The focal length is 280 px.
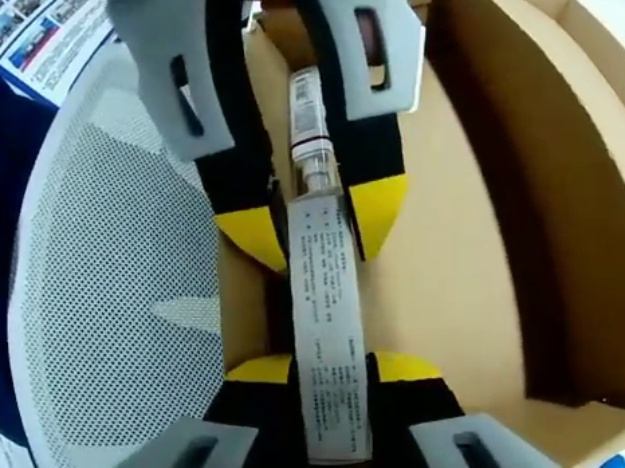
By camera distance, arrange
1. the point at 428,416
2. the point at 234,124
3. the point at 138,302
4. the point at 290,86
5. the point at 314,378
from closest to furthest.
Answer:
the point at 428,416
the point at 234,124
the point at 314,378
the point at 138,302
the point at 290,86

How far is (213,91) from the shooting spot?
2.78 inches

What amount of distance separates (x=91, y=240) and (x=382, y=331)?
0.217 m

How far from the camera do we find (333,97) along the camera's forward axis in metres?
0.077

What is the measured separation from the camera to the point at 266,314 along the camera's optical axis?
121 millimetres

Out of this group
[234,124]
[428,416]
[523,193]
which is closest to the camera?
[428,416]

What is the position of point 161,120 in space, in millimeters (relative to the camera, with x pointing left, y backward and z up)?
(48, -75, 36)

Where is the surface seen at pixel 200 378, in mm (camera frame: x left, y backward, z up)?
(90, -190, -114)

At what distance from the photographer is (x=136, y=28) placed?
54mm

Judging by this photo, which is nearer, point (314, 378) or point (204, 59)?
point (204, 59)

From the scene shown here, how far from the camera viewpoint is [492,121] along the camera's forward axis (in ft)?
0.483

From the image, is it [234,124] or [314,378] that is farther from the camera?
[314,378]

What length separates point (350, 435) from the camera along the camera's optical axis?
0.294 feet

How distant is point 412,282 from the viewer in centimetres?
15.5

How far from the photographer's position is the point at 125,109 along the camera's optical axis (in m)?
0.208

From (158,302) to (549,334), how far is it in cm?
26.4

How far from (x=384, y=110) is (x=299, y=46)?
6.73 inches

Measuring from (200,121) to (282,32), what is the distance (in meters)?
0.164

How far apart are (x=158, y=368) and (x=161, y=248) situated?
9.6 cm

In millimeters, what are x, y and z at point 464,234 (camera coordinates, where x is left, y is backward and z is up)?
(-89, -149, 0)

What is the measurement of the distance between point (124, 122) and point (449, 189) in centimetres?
27.8

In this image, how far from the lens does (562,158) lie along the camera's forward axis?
8.6 centimetres

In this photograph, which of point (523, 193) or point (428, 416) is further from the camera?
point (523, 193)
